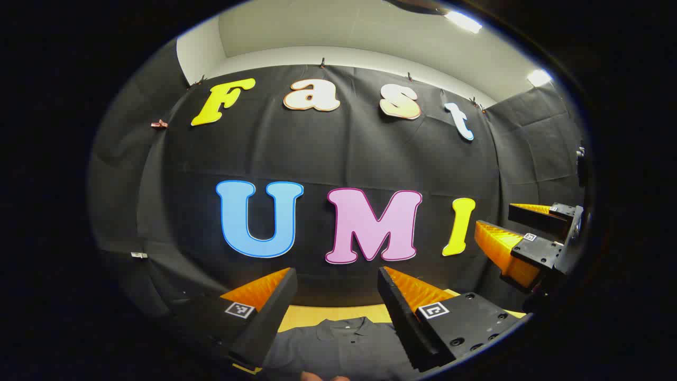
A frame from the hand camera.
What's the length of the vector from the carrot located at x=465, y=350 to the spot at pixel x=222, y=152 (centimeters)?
no carrot in view
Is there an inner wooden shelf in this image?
no
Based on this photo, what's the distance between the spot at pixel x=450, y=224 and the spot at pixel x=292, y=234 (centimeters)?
64
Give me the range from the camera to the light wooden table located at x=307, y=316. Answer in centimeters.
56
